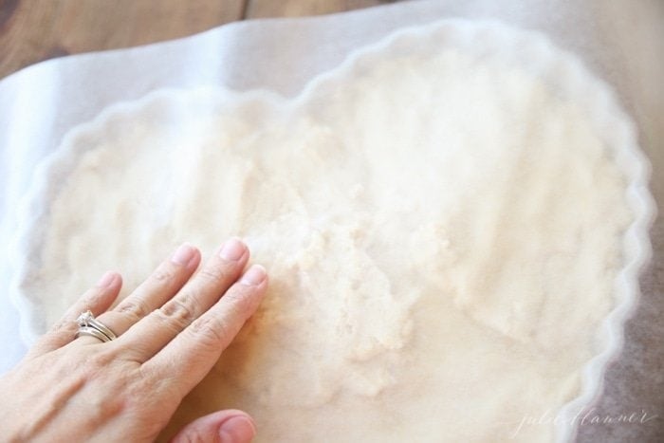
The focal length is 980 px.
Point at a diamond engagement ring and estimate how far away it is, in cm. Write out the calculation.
Position in the image: (93, 327)
Edge pixels: (76, 319), (113, 339)
Size in the image = √((113 - 76)² + (339 - 319)²) = 42 px
Physical size ≈ 1.9 cm
Depth = focal length × physical size / size in the image = 980 × 1.9 / 42 = 44.3 cm
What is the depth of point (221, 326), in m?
0.448
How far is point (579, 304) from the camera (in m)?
0.474
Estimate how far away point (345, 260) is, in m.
0.491
